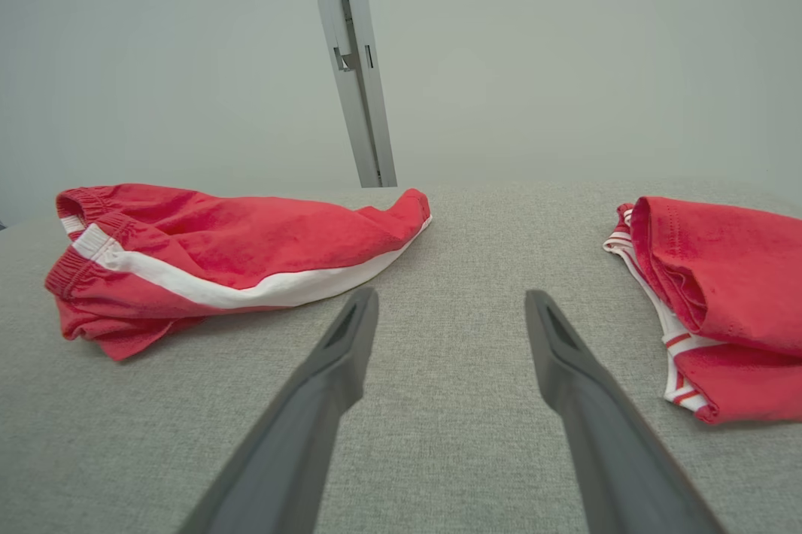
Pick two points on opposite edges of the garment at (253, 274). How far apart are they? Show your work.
True span ≈ 20.6 cm
Edge pixels: (51, 271), (372, 277)
Span in pixels = sqrt((372 - 51)^2 + (277 - 271)^2) = 321 px
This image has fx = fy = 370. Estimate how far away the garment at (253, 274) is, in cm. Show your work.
Depth = focal length * true span / span in pixels = 370 * 20.6 / 321 = 23.7 cm
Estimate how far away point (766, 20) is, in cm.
56.1
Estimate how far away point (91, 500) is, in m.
0.174
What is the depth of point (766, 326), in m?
0.177
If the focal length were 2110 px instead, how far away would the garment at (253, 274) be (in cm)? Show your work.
Depth = focal length * true span / span in pixels = 2110 * 20.6 / 321 = 135.4 cm
